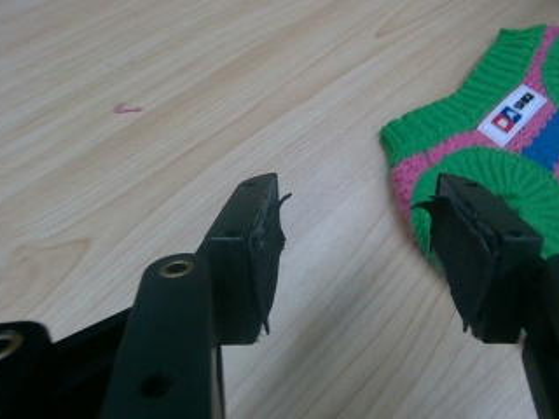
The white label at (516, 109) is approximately 0.014 metres in width.
